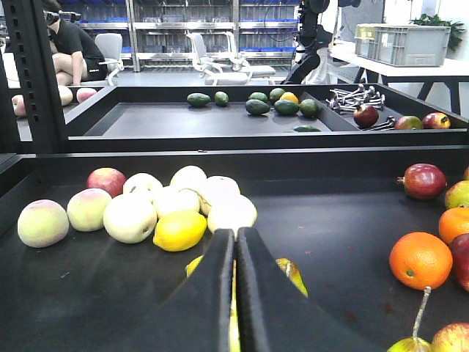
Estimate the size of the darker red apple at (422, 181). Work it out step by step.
True size ≈ 7.7 cm
Endpoints: (407, 192), (440, 170)
Apparent size = √((440 − 407)² + (192 − 170)²) = 40 px
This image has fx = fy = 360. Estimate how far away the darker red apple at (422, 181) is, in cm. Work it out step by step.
Depth = focal length × true size / apparent size = 360 × 7.7 / 40 = 69.3 cm
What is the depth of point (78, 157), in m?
0.81
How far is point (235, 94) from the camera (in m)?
1.59
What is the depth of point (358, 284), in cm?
52.5
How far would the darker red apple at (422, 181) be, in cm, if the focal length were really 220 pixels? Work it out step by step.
Depth = focal length × true size / apparent size = 220 × 7.7 / 40 = 42.4 cm
